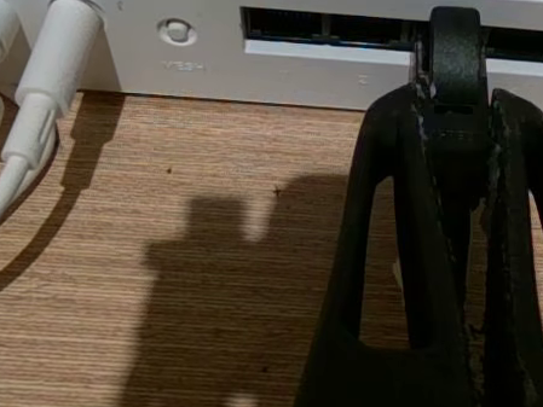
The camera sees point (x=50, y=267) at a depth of 15.8 cm.
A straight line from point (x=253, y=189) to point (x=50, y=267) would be 4.1 cm long.
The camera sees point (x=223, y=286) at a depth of 15.3 cm.
